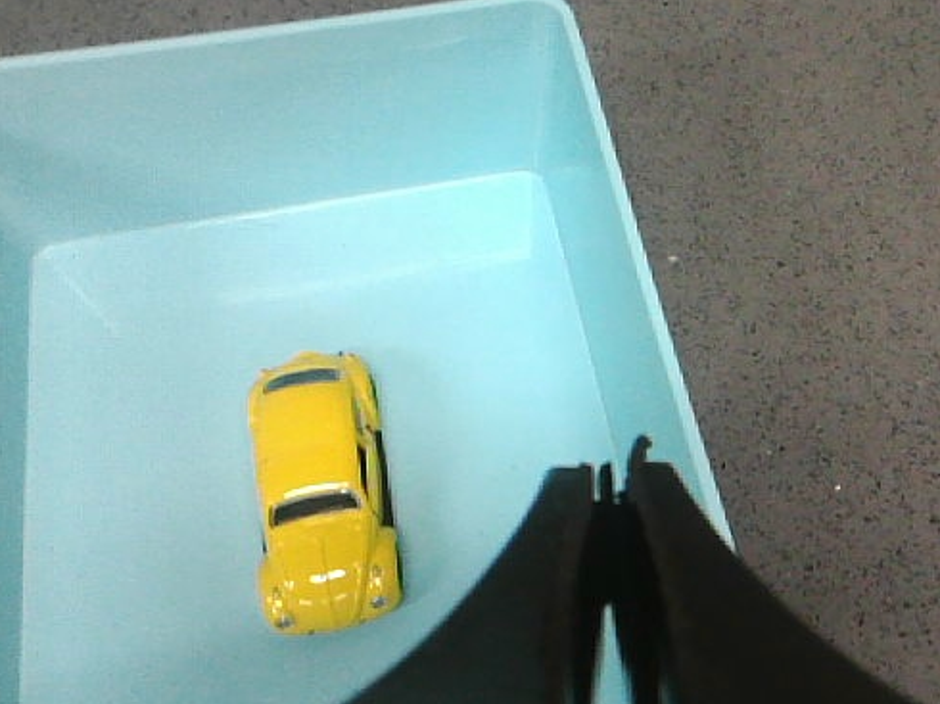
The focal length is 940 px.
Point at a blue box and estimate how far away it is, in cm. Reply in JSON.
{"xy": [386, 187], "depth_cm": 43.1}
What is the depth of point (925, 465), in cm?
39.0
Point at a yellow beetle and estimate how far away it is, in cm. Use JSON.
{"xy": [330, 566], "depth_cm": 32.7}
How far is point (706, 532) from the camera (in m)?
0.100
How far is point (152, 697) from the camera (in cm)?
32.8
